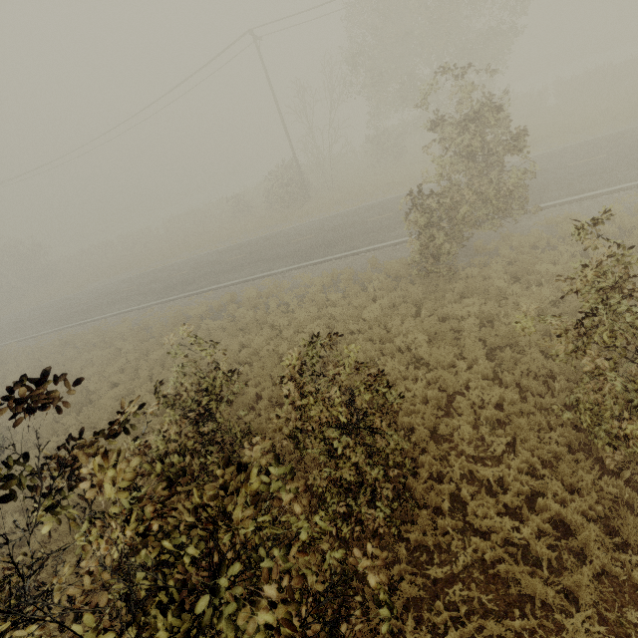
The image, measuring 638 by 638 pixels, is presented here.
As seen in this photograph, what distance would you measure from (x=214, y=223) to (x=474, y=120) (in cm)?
3070

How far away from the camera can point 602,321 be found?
446cm

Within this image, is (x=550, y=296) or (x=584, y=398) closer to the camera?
(x=584, y=398)

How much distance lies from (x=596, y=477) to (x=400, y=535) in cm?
348

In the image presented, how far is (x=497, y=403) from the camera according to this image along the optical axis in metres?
7.53

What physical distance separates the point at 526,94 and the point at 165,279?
33.6 m

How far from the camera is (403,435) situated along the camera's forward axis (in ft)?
25.3

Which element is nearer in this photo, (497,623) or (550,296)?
(497,623)

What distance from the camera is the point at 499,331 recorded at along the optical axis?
8500 mm

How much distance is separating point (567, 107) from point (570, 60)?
30622 millimetres

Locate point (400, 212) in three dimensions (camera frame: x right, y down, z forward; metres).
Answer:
(4.61, -6.02, 18.09)

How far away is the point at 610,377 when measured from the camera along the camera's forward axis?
4.20 m

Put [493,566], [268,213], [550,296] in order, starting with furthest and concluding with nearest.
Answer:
[268,213] > [550,296] > [493,566]

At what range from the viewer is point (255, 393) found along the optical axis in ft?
35.2

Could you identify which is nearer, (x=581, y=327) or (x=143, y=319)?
(x=581, y=327)

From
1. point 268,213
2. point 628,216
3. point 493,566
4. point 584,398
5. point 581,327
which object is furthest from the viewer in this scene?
point 268,213

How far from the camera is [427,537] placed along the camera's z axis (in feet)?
18.1

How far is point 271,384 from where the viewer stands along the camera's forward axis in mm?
10305

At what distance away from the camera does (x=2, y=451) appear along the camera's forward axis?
11867mm

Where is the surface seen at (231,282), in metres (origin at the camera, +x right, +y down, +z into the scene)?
(-5.14, -2.14, 18.80)

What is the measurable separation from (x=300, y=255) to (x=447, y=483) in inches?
558

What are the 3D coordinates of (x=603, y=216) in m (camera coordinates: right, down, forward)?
(3.89, -1.40, 4.36)
